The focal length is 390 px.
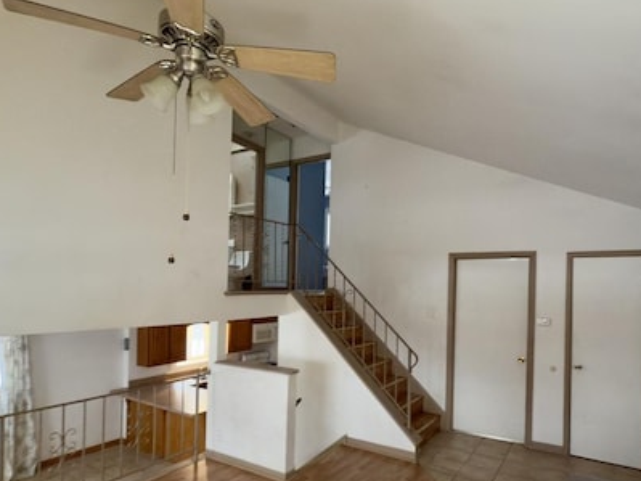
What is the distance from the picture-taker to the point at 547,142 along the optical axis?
303 cm

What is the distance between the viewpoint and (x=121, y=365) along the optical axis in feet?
19.2

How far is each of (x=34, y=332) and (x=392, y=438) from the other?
3.35 metres

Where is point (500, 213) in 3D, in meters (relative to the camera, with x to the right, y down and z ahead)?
(2.14, -0.29, 4.58)

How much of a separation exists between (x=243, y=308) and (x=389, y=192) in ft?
8.56

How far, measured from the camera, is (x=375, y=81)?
3.19 meters

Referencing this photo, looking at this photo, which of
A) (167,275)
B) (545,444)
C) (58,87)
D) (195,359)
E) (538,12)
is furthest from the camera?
(195,359)

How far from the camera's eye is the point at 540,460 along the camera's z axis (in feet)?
12.4

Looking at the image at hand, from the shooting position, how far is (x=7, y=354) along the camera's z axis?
480 cm

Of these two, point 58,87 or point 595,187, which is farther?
point 595,187

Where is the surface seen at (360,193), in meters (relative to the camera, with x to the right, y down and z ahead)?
(0.60, -0.62, 5.67)

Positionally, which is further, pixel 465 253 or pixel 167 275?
pixel 465 253

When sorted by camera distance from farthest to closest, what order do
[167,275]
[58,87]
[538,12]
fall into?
1. [167,275]
2. [58,87]
3. [538,12]

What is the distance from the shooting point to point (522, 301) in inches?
171

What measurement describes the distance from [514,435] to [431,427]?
95 cm

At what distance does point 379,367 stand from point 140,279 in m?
3.09

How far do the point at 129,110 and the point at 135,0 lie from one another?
0.85m

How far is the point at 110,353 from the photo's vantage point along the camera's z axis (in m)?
5.78

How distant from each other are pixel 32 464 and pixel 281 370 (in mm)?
3628

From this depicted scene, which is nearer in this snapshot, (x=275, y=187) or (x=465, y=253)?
(x=465, y=253)

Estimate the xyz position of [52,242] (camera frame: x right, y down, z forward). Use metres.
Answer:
(-1.73, 0.04, 2.69)

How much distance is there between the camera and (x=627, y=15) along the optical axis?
57.9 inches

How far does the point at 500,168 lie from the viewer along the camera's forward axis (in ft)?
14.8
